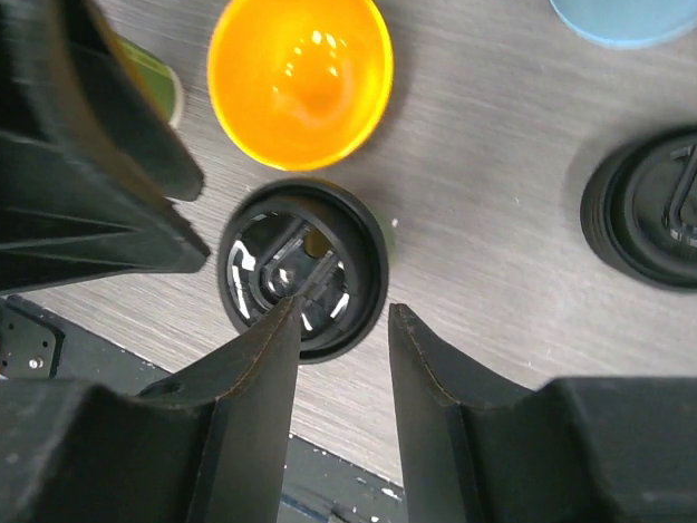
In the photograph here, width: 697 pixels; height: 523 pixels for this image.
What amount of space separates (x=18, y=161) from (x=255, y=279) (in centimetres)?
10.4

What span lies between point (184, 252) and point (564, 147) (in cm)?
23.5

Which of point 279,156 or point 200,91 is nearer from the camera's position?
point 279,156

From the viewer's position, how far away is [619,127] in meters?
0.263

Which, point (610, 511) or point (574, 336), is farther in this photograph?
point (574, 336)

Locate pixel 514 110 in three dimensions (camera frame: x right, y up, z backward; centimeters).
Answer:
(10.6, 9.6, -27.6)

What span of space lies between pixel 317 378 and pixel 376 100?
0.209m

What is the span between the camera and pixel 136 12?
1.085ft

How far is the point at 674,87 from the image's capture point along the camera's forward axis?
25.2 centimetres

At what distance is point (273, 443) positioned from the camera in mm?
98

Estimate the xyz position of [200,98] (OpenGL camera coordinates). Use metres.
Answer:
(-0.112, 0.123, -0.329)

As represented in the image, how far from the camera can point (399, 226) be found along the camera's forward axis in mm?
306

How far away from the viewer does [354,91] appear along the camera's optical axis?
0.273 m

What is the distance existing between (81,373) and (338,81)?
13.61 inches

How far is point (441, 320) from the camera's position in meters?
0.309

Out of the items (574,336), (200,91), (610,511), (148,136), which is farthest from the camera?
(200,91)

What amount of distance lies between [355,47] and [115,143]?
0.160 meters

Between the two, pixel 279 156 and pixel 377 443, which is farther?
pixel 377 443

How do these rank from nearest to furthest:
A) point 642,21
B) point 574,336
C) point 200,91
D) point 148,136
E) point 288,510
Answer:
point 148,136 → point 642,21 → point 574,336 → point 200,91 → point 288,510

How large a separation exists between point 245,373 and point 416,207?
234 millimetres

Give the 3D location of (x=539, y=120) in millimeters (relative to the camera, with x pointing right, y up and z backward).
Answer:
(120, 89, -273)

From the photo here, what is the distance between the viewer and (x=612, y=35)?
0.251m

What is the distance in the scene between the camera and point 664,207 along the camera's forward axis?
22.2 cm
